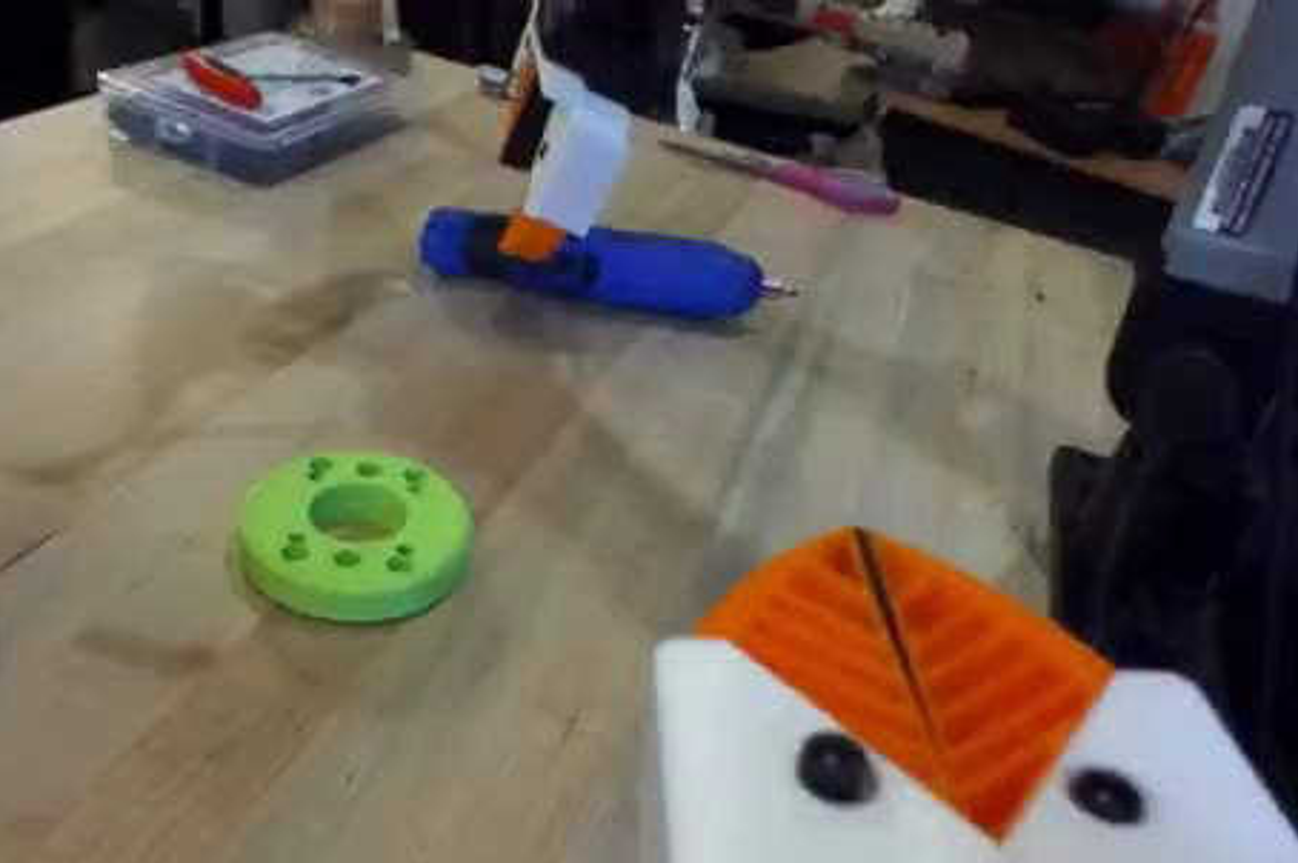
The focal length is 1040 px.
Of the two, the blue screwdriver and the green disc near (355,527), the farther is the blue screwdriver.
The physical width of the green disc near (355,527) comes out to 8.5 cm.
